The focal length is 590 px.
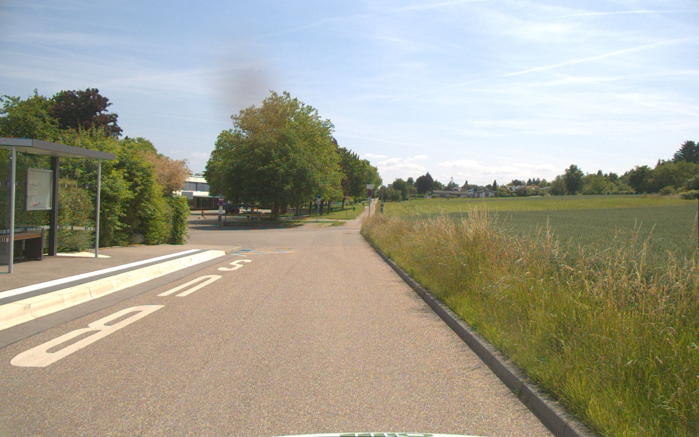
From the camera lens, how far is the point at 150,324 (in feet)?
26.2

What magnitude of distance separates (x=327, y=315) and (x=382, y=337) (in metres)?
1.77

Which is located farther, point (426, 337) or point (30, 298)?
point (30, 298)

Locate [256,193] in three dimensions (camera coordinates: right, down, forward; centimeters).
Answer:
(-1131, -236, 6704)

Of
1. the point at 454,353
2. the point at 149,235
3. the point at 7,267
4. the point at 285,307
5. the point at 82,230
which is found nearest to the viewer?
the point at 454,353

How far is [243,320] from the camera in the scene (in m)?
8.43

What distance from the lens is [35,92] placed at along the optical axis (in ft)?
175

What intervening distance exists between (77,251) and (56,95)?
55180 mm

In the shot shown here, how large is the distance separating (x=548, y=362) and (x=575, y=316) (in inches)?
21.4

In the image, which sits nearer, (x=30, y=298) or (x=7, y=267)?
(x=30, y=298)

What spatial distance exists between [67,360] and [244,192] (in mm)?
60388

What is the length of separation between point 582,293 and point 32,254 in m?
13.0

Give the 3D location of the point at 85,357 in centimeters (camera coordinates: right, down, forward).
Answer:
(-284, 142, 618)

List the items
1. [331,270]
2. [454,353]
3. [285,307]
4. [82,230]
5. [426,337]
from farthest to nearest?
[82,230], [331,270], [285,307], [426,337], [454,353]

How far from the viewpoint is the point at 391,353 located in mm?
6563

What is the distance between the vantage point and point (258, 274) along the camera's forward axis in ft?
49.0

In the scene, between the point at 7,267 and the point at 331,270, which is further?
the point at 331,270

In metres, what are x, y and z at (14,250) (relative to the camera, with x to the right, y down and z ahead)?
(-6.63, 0.66, 11.43)

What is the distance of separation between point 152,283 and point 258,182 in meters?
53.7

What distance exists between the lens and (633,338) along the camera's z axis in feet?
14.3

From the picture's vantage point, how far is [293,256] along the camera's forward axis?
21.1 metres

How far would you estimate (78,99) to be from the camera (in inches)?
2358

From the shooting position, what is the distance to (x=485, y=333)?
6.94 meters
